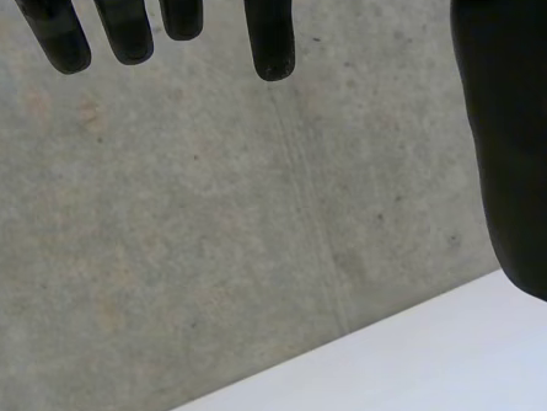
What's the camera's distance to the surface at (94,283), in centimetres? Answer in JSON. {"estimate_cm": 62.4}
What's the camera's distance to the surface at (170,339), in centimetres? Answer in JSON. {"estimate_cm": 65.7}
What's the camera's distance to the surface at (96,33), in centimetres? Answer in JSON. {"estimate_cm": 59.6}
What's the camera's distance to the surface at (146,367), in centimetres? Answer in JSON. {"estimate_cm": 65.3}
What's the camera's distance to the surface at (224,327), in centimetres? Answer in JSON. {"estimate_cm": 67.5}
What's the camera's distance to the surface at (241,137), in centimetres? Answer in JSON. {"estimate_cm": 65.9}
